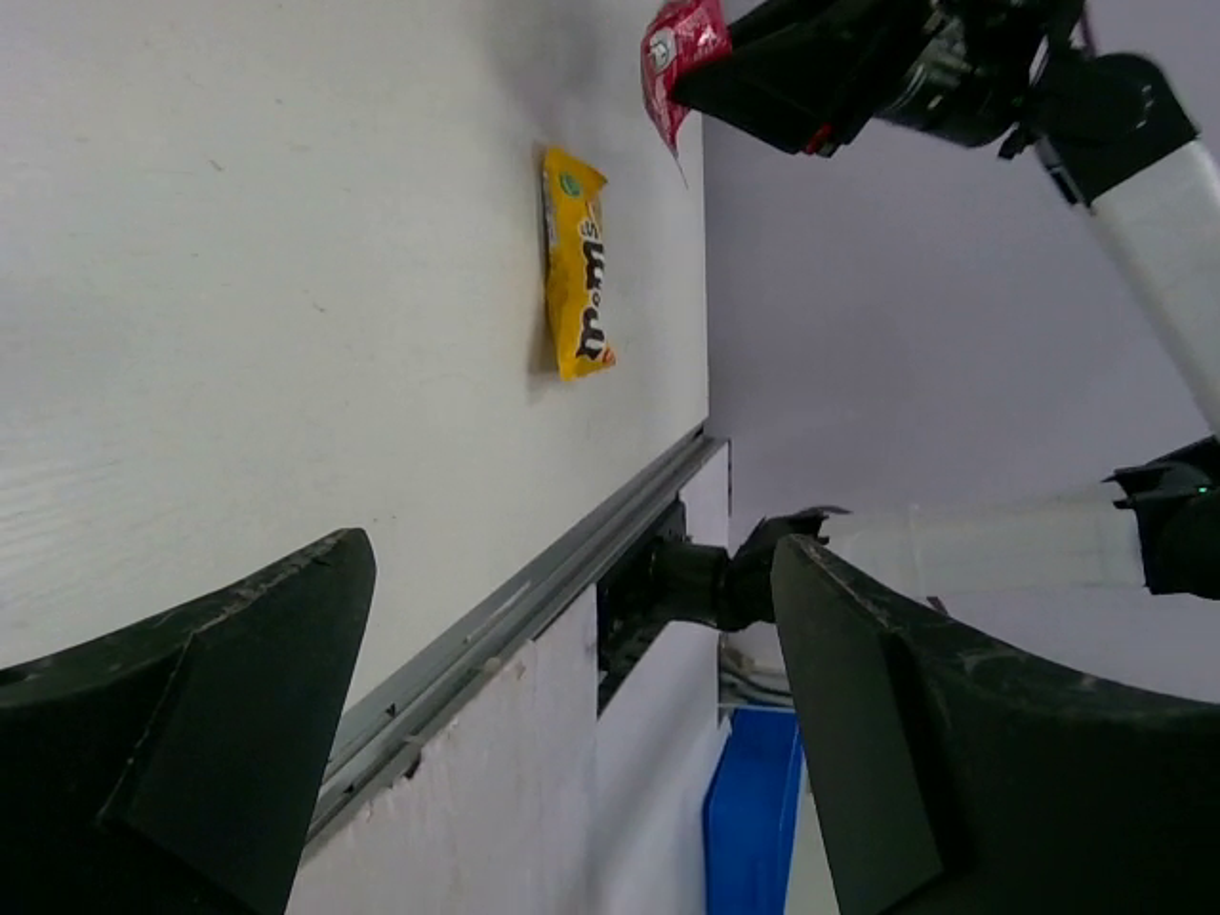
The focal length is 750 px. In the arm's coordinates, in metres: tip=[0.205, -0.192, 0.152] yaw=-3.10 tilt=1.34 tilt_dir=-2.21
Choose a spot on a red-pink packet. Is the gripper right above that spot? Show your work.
Red-pink packet: pixel (689, 33)
Going straight down, the gripper lands at: (101, 522)
Error right in the picture ≈ 0.233 m
Error up in the picture ≈ 0.229 m
Picture right, in the arm's axes = (cos(yaw), sin(yaw)) = (cos(-3.10), sin(-3.10)) = (-0.999, -0.042)
Picture up, in the arm's axes = (-sin(yaw), cos(yaw)) = (0.042, -0.999)
Move = error right × picture right + error up × picture up = 0.233 × (-0.999, -0.042) + 0.229 × (0.042, -0.999) = (-0.223, -0.239) m
Goal = tip + move = (0.205, -0.192) + (-0.223, -0.239) = (-0.018, -0.431) m
Distance to move = √((-0.223)² + (-0.239)²) = 0.327 m
Lined up (within 0.02 m)? 0.327 ≥ 0.02, so no
